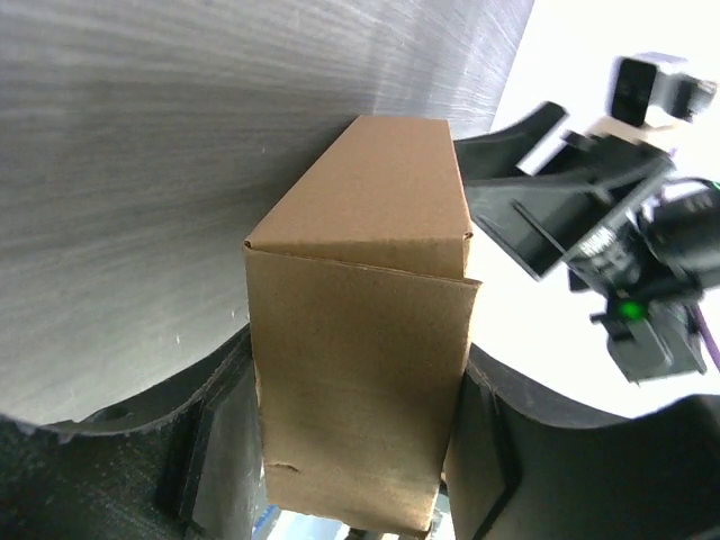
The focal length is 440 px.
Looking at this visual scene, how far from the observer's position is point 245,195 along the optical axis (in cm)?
18.5

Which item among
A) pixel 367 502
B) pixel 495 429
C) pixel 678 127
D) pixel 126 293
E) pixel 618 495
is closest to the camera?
pixel 618 495

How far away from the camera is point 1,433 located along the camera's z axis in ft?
0.120

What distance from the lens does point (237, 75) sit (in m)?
0.154

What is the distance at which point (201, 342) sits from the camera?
0.195m

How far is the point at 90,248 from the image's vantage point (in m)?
0.126

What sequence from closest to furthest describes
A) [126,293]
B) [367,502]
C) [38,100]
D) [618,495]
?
[618,495] < [38,100] < [367,502] < [126,293]

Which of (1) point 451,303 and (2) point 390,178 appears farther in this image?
(2) point 390,178

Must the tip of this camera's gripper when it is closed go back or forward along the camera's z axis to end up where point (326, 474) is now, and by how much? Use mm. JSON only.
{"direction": "back", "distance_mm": 29}

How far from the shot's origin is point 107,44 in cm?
10.9

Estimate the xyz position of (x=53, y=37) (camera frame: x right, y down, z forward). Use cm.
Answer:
(-6.9, -5.3, 9.8)

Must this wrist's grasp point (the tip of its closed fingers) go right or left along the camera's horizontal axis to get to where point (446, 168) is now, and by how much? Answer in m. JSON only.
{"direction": "right", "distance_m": 0.030}

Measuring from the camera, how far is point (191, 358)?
0.193 m

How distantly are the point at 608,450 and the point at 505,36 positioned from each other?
0.608 metres

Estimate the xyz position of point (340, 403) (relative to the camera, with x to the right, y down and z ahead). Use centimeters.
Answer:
(-0.5, 3.2, 10.6)

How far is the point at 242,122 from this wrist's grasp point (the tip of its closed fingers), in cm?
8.7

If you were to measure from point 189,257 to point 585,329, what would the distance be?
0.749m

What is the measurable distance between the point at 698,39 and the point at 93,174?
767 millimetres

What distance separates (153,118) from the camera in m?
0.129

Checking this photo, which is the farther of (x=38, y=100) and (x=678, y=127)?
(x=678, y=127)

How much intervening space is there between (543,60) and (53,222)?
2.387 ft

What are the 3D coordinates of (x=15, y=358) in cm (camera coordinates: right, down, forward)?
(-9.3, 2.3, 11.8)

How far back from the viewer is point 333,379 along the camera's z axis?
10.3 centimetres

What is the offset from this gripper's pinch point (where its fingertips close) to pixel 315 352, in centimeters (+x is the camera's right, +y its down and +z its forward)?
(-0.7, 0.0, -4.9)

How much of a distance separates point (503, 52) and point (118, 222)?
580mm

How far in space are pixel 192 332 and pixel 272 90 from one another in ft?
0.344

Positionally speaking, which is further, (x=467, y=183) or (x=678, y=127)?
(x=678, y=127)
